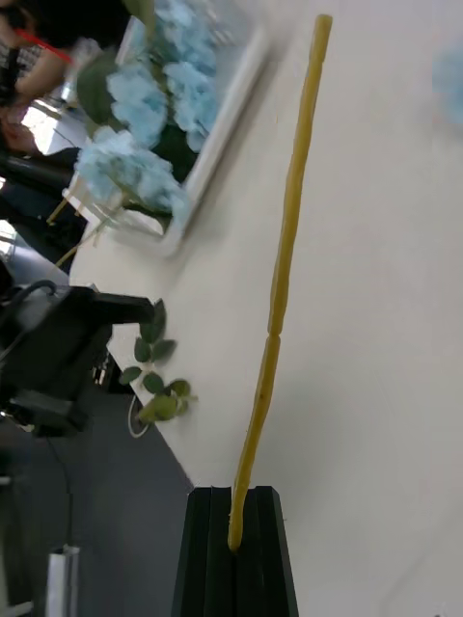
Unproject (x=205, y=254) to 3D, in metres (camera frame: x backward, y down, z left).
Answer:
(-0.564, -0.083, 0.031)

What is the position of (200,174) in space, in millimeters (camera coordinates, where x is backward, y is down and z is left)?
(-548, -197, 38)

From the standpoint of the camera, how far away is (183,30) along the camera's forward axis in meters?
0.558

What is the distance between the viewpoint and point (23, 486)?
2.823 metres

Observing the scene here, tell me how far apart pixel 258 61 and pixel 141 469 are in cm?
179.8

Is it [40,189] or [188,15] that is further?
[40,189]

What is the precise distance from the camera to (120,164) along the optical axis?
525 mm

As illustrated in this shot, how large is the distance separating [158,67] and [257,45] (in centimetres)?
17.2

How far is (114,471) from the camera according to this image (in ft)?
6.555

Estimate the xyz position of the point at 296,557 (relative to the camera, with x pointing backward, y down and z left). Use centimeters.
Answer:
(-36.8, 24.3, -6.9)

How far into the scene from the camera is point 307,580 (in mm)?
356

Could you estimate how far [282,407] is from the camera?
1.362ft

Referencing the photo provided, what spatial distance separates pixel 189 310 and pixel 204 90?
336 millimetres

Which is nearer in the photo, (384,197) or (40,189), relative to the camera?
(384,197)

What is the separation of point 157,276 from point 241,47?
380 mm

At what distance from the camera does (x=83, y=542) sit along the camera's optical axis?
207.7cm

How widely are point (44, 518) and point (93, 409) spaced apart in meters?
0.883

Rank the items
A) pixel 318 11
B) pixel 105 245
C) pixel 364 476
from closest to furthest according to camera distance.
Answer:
pixel 364 476 < pixel 318 11 < pixel 105 245

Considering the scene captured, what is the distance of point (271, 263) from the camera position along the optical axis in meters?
0.466

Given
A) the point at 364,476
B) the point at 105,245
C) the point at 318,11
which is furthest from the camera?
the point at 105,245

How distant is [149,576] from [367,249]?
184.8 centimetres

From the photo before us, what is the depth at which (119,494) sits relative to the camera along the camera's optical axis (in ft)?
6.322

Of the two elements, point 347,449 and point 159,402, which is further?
point 159,402
